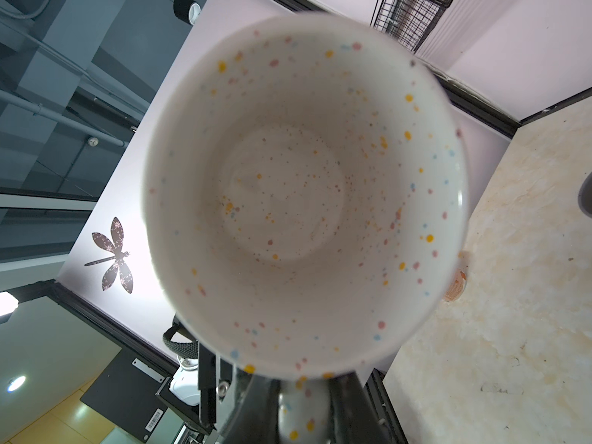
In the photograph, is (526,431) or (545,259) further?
(545,259)

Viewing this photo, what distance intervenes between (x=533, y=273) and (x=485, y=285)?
9.4 centimetres

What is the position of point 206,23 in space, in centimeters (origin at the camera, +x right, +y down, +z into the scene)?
(-26.8, -56.3, 75.7)

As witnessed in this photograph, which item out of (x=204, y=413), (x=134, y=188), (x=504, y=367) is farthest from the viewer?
(x=134, y=188)

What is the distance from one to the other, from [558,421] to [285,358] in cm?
41.1

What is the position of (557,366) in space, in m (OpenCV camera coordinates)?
(0.322, 0.166, 0.312)

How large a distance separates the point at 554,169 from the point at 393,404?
1.820 feet

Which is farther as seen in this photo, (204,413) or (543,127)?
(543,127)

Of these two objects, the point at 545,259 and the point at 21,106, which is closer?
the point at 545,259

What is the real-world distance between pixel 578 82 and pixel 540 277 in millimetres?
409

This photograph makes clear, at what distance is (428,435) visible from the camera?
44.8cm

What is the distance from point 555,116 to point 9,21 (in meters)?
2.688

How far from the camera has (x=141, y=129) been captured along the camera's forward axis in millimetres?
778

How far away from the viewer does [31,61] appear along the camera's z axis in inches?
65.07

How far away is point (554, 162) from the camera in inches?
18.34

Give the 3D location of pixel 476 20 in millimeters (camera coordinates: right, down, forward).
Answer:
(383, -399, 510)

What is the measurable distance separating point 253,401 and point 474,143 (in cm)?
85.5

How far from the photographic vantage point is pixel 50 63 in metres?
1.747

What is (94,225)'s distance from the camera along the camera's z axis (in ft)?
2.607

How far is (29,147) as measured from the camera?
1878 mm

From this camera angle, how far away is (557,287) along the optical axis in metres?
0.355

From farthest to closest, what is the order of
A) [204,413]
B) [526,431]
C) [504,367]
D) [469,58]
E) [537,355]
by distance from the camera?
[469,58] → [504,367] → [537,355] → [526,431] → [204,413]

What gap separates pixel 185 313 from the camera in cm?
6.4
